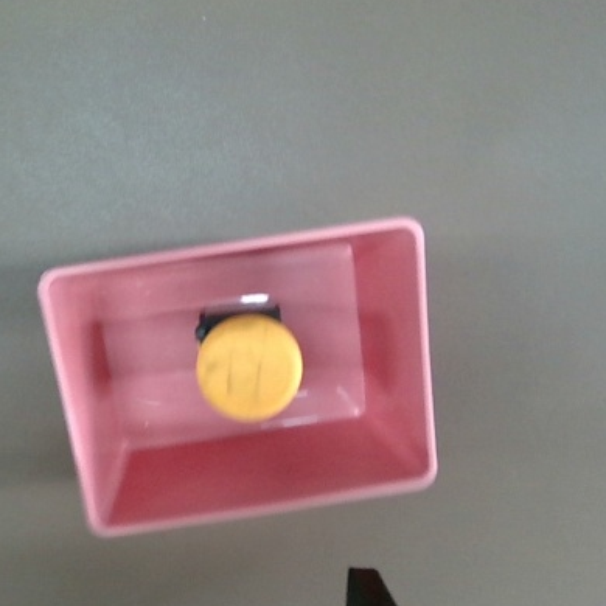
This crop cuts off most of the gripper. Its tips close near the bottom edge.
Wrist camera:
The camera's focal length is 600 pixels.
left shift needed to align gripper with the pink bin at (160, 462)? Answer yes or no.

Yes

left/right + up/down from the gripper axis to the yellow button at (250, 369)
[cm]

Right by 2.4 centimeters, up by 5.1 centimeters

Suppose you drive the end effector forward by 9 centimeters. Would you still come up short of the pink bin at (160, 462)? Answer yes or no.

Yes

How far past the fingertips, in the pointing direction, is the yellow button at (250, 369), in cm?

6.1 centimeters

